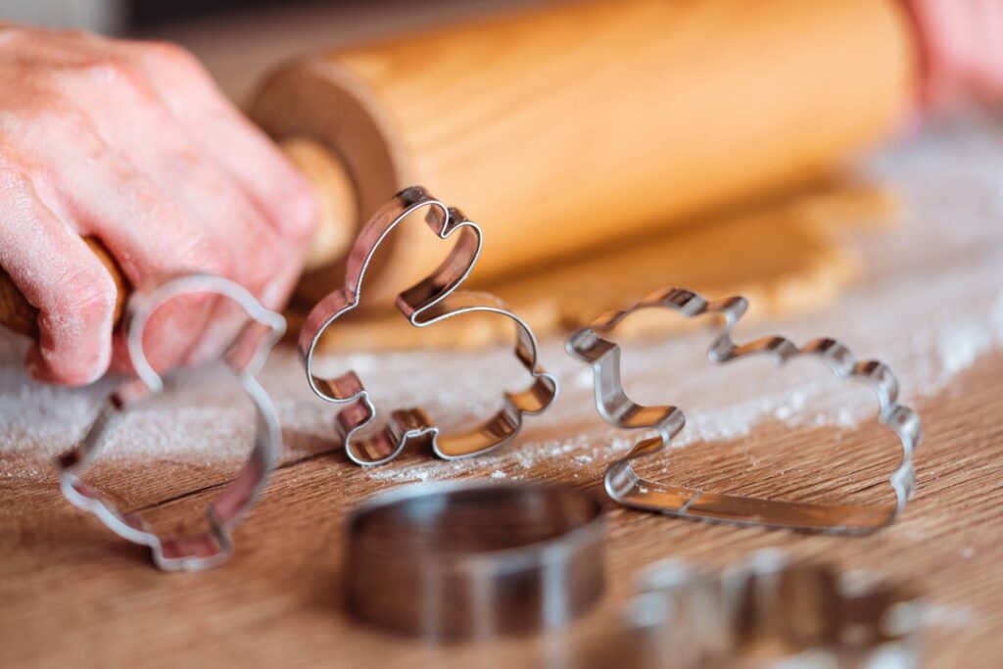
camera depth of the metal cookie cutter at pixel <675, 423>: 37.6 cm.
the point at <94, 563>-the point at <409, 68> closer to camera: The point at <94, 563>.
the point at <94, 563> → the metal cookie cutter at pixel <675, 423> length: 12.3 cm.
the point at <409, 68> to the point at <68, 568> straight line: 19.8 cm.
